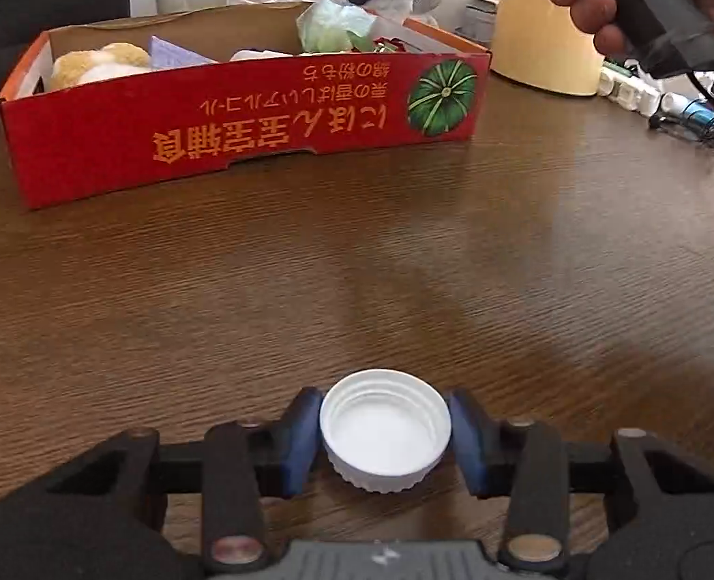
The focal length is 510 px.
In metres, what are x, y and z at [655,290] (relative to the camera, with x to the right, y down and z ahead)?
(0.163, 0.001, 0.246)

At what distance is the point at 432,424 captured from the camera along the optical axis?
145 millimetres

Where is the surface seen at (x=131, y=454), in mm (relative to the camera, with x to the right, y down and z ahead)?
(-44, 31, 88)

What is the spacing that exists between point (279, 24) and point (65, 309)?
380mm

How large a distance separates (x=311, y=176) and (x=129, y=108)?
4.62 inches

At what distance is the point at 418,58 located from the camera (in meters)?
0.309

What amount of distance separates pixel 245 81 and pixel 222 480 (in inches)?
9.70

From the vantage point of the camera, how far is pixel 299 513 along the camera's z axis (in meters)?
0.144

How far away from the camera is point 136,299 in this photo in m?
0.211

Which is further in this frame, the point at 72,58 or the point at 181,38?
the point at 181,38

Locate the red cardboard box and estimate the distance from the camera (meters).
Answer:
[247,120], 0.287 meters

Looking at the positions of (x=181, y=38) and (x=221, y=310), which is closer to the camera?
(x=221, y=310)

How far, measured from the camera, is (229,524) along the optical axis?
0.219 feet

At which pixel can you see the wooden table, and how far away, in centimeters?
[322,283], 22.9 centimeters

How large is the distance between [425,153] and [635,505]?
0.308 metres

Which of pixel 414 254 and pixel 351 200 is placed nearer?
pixel 414 254

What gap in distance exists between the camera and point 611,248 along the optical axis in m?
0.273

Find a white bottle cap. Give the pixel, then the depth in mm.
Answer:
[387, 430], 145 mm

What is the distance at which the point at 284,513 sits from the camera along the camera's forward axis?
143 mm

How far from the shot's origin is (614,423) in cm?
17.5
